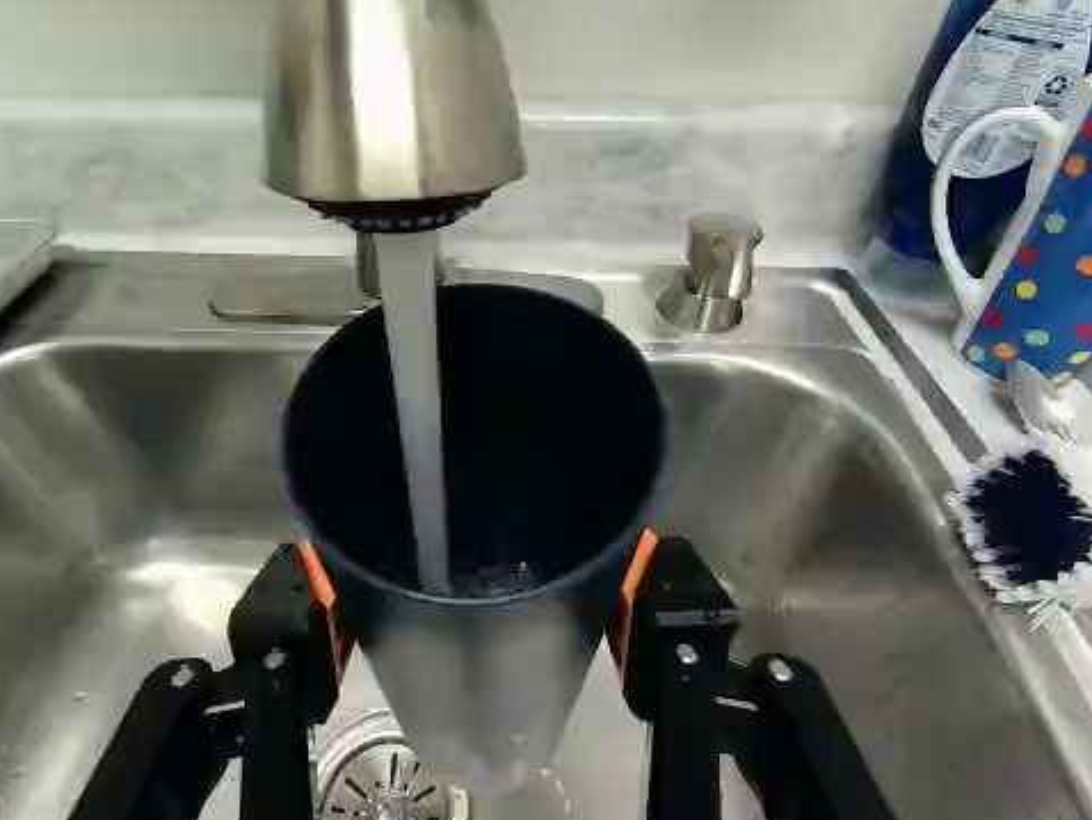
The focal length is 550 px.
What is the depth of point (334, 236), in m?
0.416
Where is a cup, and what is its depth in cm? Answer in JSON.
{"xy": [1090, 250], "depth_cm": 25.1}
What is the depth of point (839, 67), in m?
0.356
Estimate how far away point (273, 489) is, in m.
0.431
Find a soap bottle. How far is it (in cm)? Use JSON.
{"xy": [1052, 10], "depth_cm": 25.7}
